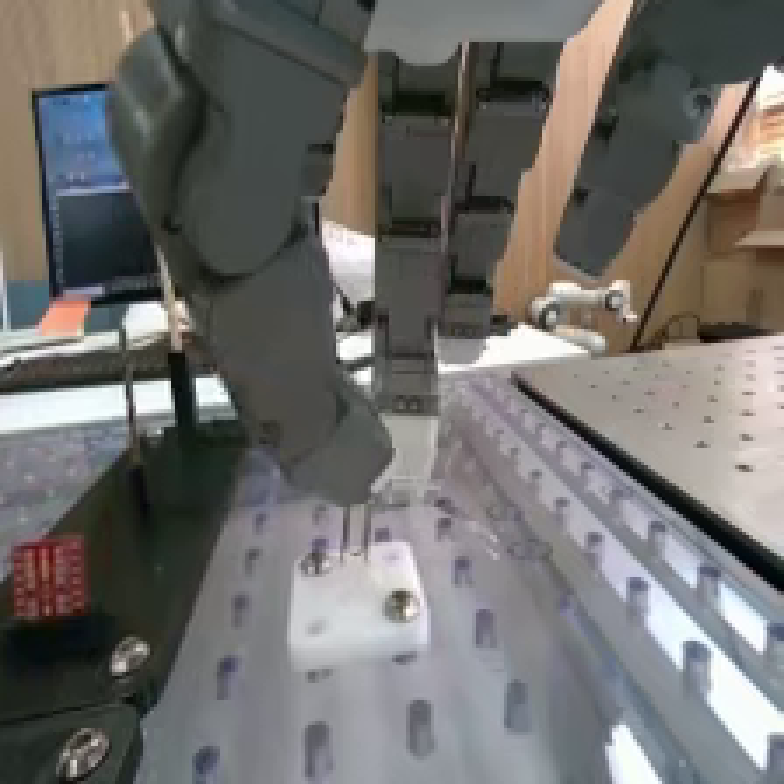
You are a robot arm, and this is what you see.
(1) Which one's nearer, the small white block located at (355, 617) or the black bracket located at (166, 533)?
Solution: the small white block
